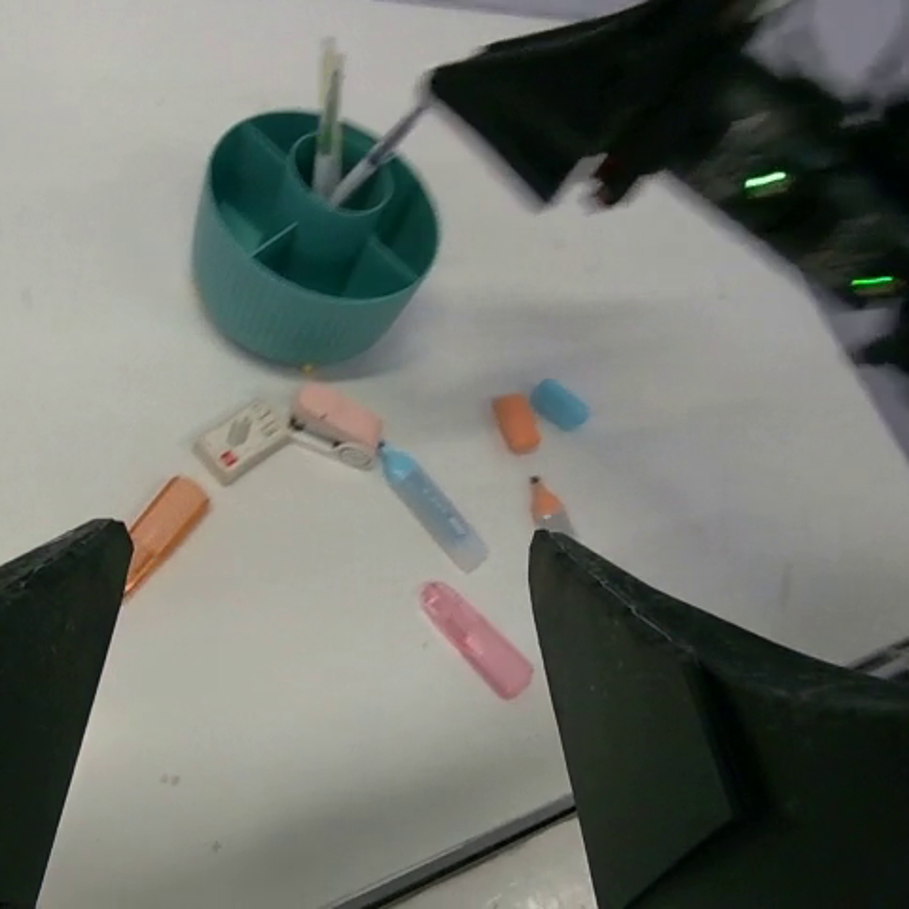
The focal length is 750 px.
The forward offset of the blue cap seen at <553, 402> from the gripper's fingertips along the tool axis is 12 in.
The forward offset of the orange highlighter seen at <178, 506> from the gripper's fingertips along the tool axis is 7 in.
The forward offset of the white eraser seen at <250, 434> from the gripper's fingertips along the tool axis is 9 in.
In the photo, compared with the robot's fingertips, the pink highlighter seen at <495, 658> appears lower.
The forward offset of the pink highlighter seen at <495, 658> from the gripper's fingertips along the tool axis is 4 in.
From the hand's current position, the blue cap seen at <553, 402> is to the right.
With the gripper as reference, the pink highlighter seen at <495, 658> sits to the right.
